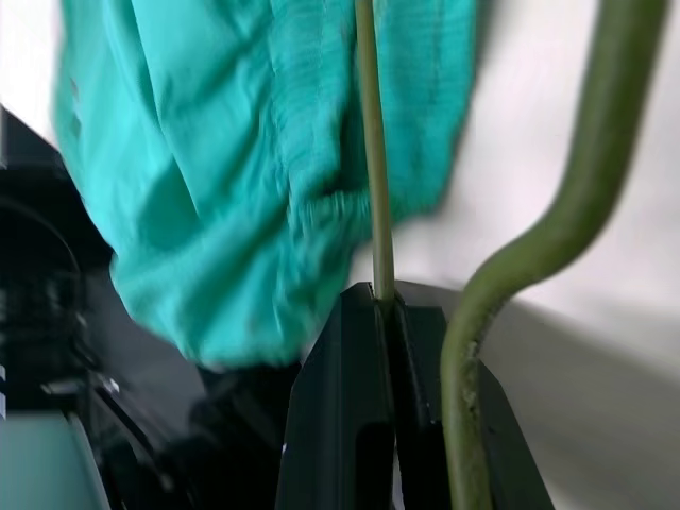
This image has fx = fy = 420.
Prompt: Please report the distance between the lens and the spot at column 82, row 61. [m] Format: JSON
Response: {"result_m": 0.194}

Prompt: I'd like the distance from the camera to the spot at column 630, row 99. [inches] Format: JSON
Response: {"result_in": 1.7}

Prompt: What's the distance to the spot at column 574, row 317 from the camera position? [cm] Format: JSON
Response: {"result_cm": 8.2}

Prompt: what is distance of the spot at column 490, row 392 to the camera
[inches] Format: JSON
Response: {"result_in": 2.5}

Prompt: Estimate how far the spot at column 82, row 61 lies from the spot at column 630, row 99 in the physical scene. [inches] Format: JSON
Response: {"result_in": 8.8}

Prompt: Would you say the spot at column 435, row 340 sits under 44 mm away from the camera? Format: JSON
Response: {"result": false}

